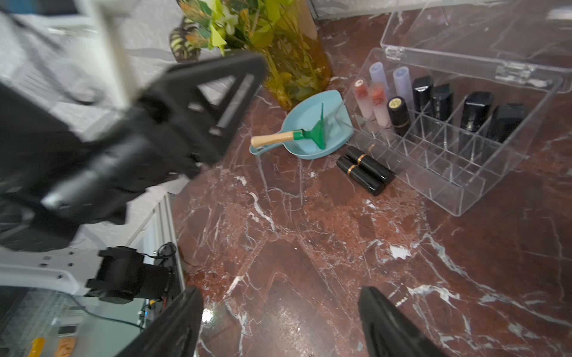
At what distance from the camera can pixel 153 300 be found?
0.441 meters

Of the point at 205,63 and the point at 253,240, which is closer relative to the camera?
the point at 205,63

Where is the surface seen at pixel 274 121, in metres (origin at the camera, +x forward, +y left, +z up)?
(0.506, 0.013, 0.136)

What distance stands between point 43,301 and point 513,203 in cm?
106.5

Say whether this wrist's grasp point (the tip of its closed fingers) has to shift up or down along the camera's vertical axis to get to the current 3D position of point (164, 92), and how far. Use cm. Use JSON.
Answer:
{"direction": "up", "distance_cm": 10.5}

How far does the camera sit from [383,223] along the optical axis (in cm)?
26.1

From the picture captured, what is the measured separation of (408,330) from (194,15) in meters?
0.460

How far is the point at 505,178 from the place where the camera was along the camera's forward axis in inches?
8.35

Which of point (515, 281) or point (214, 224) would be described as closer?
point (515, 281)

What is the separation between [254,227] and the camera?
39.1 centimetres

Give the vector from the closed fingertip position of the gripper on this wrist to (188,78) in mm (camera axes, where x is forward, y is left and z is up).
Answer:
(45, 64, 116)

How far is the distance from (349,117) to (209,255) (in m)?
0.386

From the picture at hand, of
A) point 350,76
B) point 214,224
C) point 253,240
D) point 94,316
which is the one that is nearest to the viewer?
point 253,240

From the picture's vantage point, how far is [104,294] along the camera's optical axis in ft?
1.126

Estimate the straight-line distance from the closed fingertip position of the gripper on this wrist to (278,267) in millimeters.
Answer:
242

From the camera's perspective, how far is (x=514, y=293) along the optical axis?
0.177 metres

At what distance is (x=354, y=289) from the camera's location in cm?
24.8

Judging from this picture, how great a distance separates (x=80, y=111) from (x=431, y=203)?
75.1 cm

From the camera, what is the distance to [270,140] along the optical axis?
0.399m

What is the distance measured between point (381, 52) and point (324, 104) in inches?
6.43

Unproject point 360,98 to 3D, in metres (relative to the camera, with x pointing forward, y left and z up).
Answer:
(0.274, -0.111, 0.103)

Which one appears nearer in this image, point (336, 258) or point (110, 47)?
point (110, 47)

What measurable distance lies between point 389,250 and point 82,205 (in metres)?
0.314

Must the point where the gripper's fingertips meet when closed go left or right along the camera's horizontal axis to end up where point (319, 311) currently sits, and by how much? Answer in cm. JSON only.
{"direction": "right", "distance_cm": 5.2}

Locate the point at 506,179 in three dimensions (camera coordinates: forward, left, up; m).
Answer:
(0.211, -0.239, 0.000)

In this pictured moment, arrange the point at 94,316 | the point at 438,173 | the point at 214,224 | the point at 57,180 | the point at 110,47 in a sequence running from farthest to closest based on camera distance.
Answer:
the point at 94,316 > the point at 214,224 > the point at 438,173 > the point at 57,180 > the point at 110,47

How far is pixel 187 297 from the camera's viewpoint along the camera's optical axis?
8.4 centimetres
